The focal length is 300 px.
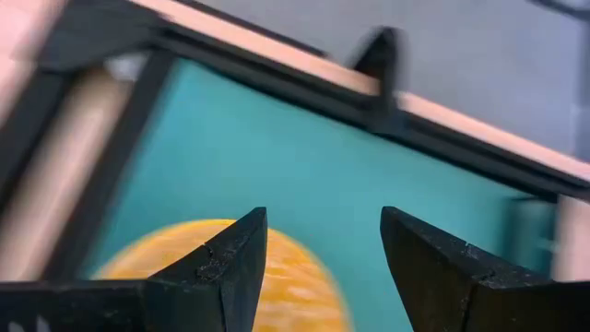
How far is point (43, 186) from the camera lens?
0.170 meters

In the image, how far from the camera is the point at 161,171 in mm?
188

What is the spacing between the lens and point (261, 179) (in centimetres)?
19.8

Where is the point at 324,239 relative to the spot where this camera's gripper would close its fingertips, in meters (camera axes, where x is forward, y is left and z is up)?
(0.088, -0.007, -0.027)

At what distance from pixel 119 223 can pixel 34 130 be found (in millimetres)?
69

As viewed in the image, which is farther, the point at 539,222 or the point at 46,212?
the point at 539,222

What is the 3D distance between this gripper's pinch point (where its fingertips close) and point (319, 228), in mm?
91

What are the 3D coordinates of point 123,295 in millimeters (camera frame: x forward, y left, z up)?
(35, 21, -15)

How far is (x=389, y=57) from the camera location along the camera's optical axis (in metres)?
0.210

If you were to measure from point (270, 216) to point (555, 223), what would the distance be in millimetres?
192

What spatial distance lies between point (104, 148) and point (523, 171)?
11.59 inches

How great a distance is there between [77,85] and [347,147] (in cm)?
17.7

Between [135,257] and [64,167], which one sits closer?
[135,257]

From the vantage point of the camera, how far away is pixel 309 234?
19.6 centimetres

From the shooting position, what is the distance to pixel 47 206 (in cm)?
16.9

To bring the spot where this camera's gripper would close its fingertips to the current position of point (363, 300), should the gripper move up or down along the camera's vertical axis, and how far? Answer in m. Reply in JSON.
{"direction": "down", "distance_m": 0.067}

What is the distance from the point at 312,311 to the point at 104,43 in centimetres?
19.2

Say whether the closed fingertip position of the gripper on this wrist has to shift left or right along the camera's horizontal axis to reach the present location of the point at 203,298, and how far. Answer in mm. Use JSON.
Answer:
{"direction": "left", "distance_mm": 27}

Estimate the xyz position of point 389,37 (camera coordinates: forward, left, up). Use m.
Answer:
(0.214, -0.066, 0.095)

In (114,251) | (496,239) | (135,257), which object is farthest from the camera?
(496,239)

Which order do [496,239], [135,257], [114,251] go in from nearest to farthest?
[135,257] < [114,251] < [496,239]

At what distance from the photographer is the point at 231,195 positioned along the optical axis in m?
0.193

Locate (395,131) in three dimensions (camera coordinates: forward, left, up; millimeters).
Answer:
(208, -68, 26)

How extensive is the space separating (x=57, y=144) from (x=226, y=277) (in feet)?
0.572

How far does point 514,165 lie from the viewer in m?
0.226

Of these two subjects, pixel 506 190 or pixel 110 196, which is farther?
pixel 506 190

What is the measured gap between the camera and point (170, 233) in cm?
14.5
